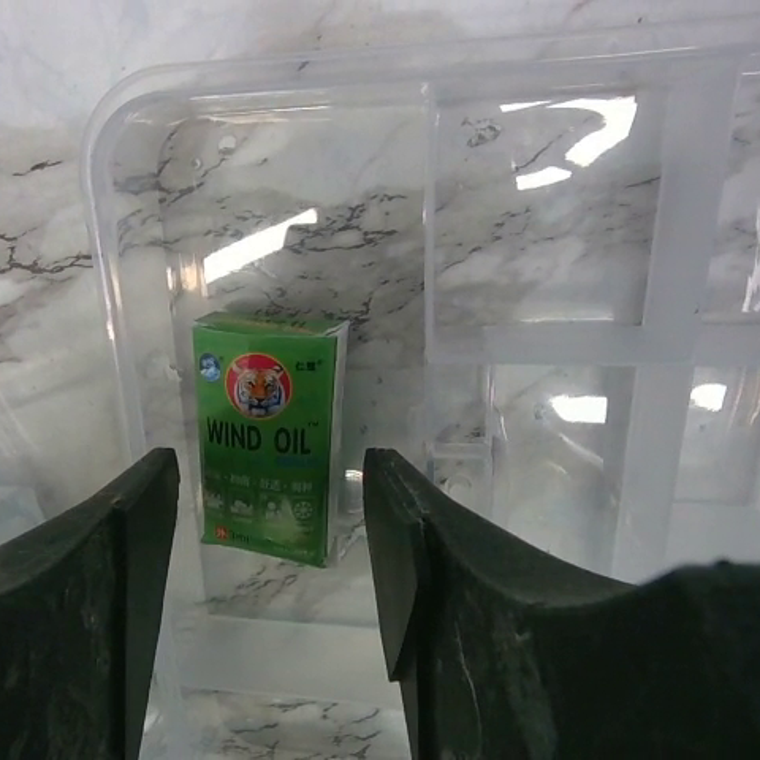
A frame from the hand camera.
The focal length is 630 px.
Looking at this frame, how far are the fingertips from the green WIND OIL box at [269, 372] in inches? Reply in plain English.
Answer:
About 1 inch straight-line.
